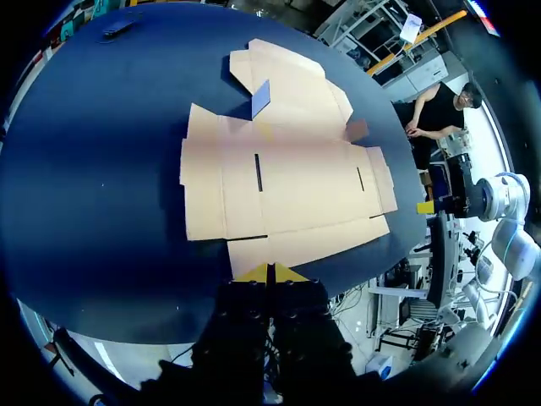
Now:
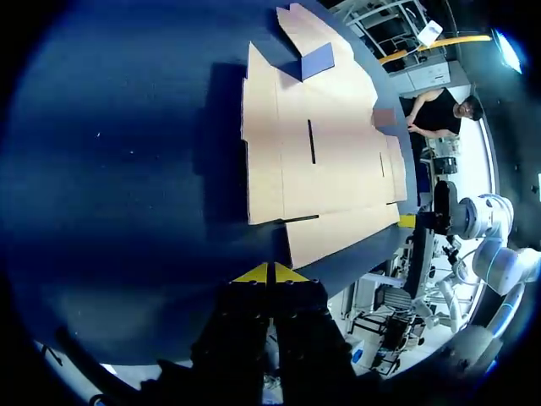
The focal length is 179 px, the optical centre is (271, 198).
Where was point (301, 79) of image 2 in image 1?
[250, 118]
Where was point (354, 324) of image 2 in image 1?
[381, 341]
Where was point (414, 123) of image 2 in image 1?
[418, 126]
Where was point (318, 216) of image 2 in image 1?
[266, 236]
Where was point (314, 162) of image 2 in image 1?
[261, 190]
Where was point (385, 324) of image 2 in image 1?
[413, 337]
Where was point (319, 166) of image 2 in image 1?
[267, 192]
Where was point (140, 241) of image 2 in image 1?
[128, 251]
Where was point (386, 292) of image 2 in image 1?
[412, 305]
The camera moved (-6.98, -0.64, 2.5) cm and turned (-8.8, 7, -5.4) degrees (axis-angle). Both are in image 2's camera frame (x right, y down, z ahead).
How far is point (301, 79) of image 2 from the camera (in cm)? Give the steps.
Same point in image 1: (250, 118)
Lens distortion: too large to triangulate
Estimated depth ~ 15.8 cm
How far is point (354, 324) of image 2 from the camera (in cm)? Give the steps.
Same point in image 1: (381, 341)
Lens distortion: too large to triangulate
Estimated depth ~ 163.7 cm
